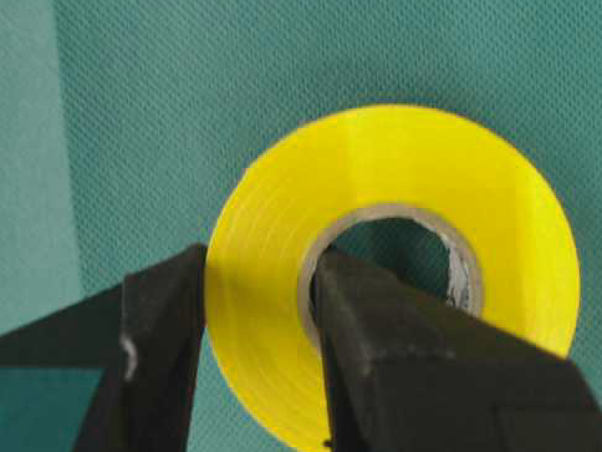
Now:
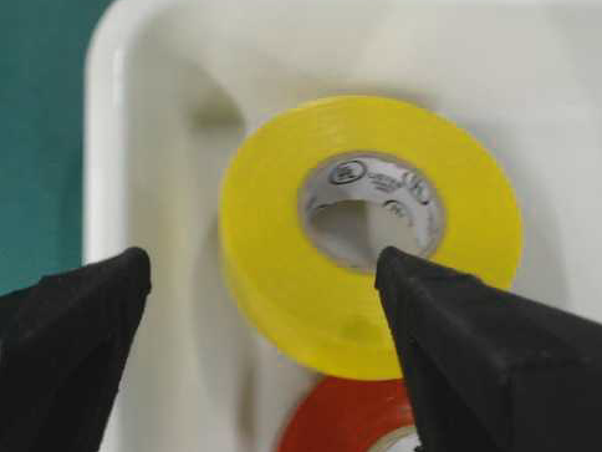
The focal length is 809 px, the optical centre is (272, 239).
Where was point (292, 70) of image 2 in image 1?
out of view
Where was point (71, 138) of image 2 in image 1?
out of view
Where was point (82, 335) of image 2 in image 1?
on the gripper
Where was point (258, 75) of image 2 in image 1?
out of view
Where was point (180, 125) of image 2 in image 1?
out of view
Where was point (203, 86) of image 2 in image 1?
out of view
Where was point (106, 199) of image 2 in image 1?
out of view
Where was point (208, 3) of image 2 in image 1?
out of view
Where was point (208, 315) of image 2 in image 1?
out of view
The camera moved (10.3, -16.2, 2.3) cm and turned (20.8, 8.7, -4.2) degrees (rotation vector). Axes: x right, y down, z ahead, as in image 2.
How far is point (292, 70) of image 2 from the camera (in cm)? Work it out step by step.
Match in image 1: out of view, so can't triangulate
Depth ≈ 22.1 cm
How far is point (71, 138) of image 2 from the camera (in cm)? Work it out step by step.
Match in image 1: out of view, so can't triangulate
Depth ≈ 22.4 cm
